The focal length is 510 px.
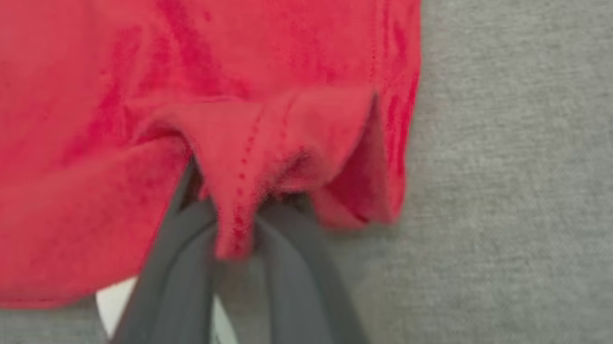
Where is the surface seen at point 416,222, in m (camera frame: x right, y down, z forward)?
(0.031, 0.014, 0.152)

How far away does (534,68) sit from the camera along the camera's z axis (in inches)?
6.41

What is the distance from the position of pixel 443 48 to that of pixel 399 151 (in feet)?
0.15

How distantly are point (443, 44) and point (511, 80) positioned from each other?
0.081 ft

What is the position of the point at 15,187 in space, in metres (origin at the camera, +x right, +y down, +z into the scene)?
(-0.104, 0.006, 0.172)

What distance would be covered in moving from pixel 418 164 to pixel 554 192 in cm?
3.6

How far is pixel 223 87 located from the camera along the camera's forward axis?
171mm

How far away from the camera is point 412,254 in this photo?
0.489ft

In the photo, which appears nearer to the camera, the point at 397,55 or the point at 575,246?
the point at 575,246

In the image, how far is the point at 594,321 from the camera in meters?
0.14

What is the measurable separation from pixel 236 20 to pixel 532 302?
13.0cm

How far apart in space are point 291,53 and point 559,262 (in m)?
0.10

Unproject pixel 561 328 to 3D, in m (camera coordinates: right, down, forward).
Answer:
(0.062, 0.038, 0.137)

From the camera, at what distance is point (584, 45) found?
163mm

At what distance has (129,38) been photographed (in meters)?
0.19

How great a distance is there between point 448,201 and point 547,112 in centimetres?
4.0

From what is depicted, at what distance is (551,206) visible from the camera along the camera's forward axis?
147 mm

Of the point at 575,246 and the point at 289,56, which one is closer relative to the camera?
the point at 575,246

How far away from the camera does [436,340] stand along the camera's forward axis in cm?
14.1

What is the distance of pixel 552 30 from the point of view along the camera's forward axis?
0.17 m
